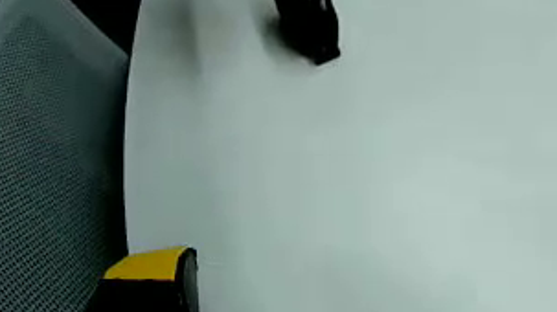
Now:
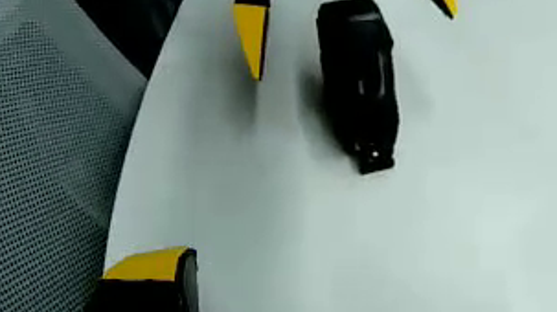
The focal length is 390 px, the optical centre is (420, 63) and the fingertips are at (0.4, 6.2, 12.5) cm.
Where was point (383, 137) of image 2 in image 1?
[328, 33]
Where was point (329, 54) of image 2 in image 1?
out of view
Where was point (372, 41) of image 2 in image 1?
out of view
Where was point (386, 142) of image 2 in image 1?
[332, 39]
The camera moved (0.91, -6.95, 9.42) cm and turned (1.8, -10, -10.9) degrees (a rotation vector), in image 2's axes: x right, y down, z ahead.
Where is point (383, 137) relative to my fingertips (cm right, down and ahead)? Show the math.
In image 1: (328, 33)
Lens distortion: small
Corrected for the turn = (328, 33) rotated by (-1.8, 10, 10.9) degrees = (403, 36)
Shift in y = 36 - 137 = -101 px
Pixels from centre = 36 - 63 = -27 px
Depth = (focal length · move down - pixels from centre · move ahead) / shift = (390 · (-6.95) - (-27) · 9.42) / (-101) = (-2710.5 - (-254.34)) / (-101) = -2456.16 / (-101) = 24.3 cm
Right of the camera = (x - centre x) · depth / focal length = (383 - 420) · 24.3 / 390 = -2.3 cm
Down from the camera = (y - centre y) · depth / focal length = (137 - 63) · 24.3 / 390 = 4.6 cm
Offset = (right, down, depth) - fingertips = (-2.3, 4.6, 24.3) - (0.4, 6.2, 12.5) = (-2.7, -1.6, 11.8) cm
Between the fingers? no
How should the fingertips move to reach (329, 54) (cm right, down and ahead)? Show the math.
In image 1: out of view, so can't triangulate
Depth ≈ 24.4 cm
Right of the camera = (x - centre x) · depth / focal length = (329 - 420) · 24.4 / 390 = -5.7 cm
Down from the camera = (y - centre y) · depth / focal length = (54 - 63) · 24.4 / 390 = -0.6 cm
Offset = (right, down, depth) - fingertips = (-5.7, -0.6, 24.4) - (0.4, 6.2, 12.5) = (-6.1, -6.8, 11.9) cm
Between the fingers? no
